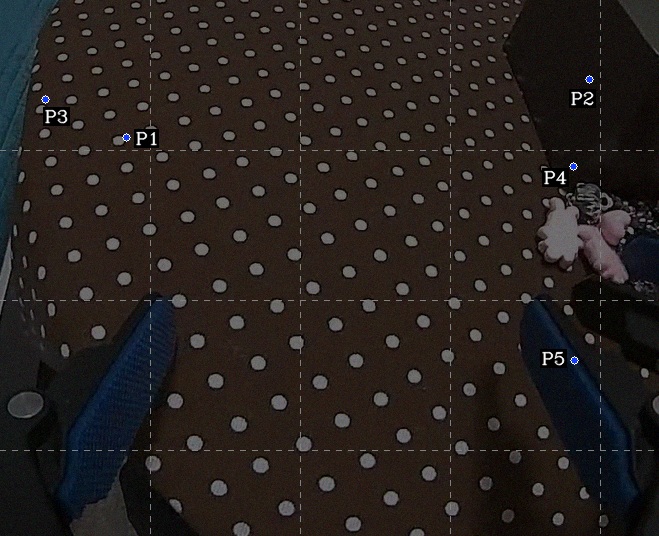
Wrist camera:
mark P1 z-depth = 6.2 inches
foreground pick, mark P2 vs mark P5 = mark P5
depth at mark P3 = 6.2 inches
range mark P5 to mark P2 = 4.8 inches
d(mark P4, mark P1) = 6.4 inches
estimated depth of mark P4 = 7.0 inches
